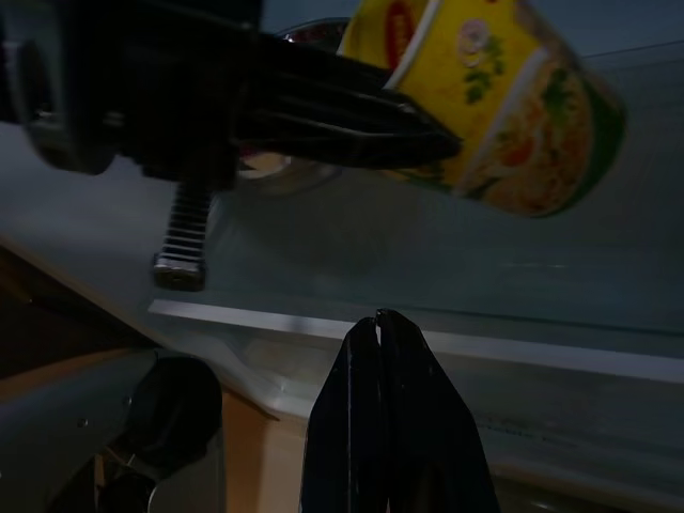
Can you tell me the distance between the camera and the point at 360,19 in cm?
16.7

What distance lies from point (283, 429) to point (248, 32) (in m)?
0.689

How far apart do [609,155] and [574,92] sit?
0.038 metres

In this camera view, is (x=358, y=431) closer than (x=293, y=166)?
Yes

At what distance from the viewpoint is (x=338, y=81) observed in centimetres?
12.9

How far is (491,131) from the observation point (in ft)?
0.497

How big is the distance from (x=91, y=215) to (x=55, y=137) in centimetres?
31.9

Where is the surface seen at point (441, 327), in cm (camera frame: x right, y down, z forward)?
(7.1, 5.5, 30.8)

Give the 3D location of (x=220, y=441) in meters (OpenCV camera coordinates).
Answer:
(-0.124, 0.194, 0.438)

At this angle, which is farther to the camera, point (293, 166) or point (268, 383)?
point (268, 383)

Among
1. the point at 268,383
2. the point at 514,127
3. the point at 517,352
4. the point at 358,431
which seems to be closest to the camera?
the point at 358,431

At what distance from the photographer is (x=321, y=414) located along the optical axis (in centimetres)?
7.5

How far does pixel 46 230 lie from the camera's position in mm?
348

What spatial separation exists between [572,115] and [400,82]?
6.9cm

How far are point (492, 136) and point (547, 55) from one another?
31 mm

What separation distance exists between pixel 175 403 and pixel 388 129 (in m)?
0.344

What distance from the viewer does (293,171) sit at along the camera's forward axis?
39.3 cm

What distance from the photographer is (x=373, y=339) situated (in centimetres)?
9.0

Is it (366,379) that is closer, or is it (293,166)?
(366,379)

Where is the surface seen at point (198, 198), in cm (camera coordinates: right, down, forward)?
(-4.1, -1.5, 12.3)

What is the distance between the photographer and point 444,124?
14.5cm

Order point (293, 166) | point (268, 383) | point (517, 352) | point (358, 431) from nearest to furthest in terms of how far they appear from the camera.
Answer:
point (358, 431) → point (517, 352) → point (293, 166) → point (268, 383)

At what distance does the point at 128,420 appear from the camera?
0.369 meters
